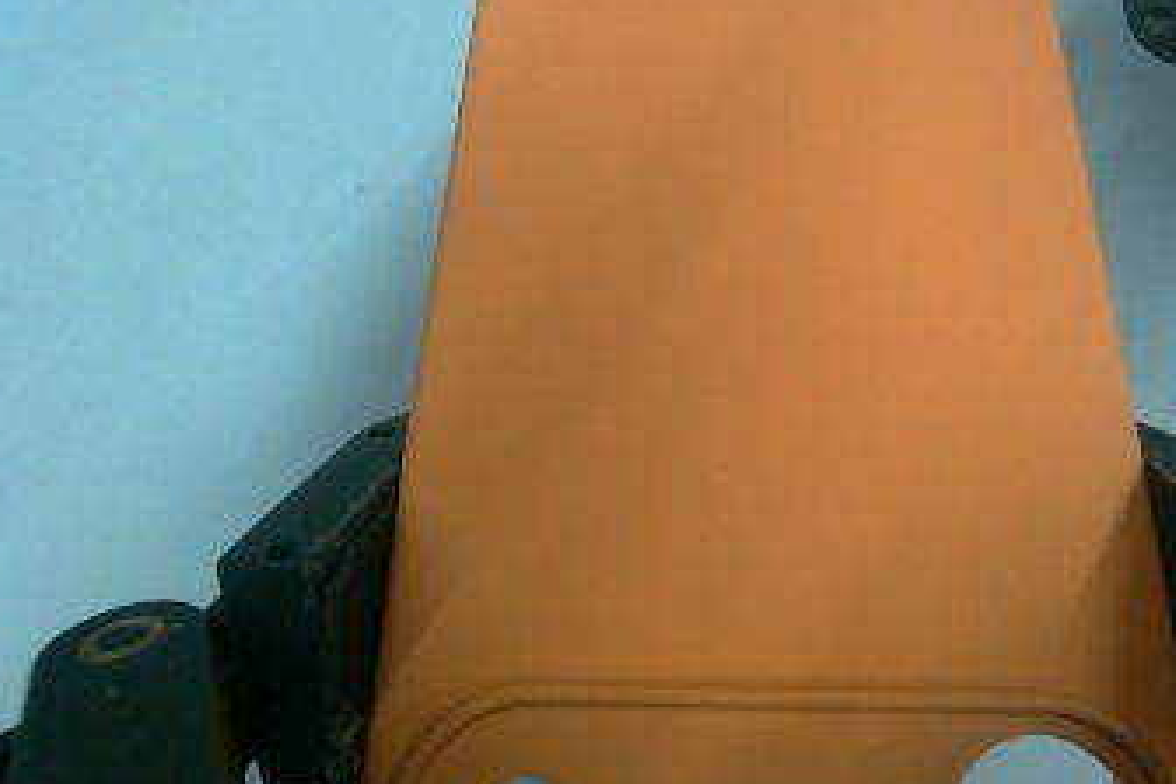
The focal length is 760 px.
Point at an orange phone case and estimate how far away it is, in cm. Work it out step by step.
Pixel: (775, 561)
Endpoints: (418, 402), (1128, 402)
Size in the image = 1128 - 418 = 710 px
Actual size ~ 7.4 cm
Distance = focal length * actual size / size in the image = 760 * 7.4 / 710 = 7.9 cm
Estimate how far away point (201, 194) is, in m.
0.160
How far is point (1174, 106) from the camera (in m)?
0.178
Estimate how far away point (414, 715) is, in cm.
6.8
